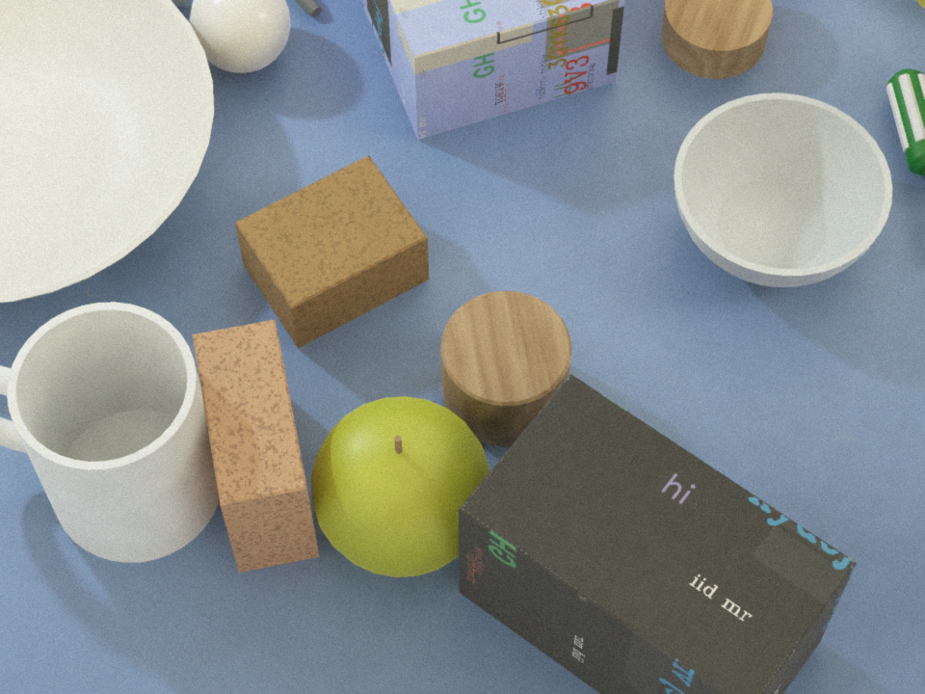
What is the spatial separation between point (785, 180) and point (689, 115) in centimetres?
5.3

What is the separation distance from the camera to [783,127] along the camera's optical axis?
0.81 m

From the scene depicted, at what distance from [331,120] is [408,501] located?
214mm

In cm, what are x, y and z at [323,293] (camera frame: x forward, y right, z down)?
(75.7, -5.4, -2.1)

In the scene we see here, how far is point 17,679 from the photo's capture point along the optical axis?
717 millimetres

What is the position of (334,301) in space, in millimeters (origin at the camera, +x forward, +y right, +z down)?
(767, -50, -18)

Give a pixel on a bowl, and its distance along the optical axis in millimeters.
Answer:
(781,189), 813 millimeters

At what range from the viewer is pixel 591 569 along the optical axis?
0.65 m

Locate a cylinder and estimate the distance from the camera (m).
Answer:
(503, 362), 0.736 m

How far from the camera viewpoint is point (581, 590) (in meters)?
0.65

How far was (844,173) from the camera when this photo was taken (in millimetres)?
801

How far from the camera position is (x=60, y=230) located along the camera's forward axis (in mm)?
804

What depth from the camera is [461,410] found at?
747mm

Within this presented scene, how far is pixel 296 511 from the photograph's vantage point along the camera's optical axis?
698 millimetres

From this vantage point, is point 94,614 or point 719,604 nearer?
point 719,604

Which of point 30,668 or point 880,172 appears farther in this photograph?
point 880,172

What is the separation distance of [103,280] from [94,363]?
8.0 centimetres

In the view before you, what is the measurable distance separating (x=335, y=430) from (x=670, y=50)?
250mm

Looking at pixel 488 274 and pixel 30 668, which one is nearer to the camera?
pixel 30 668
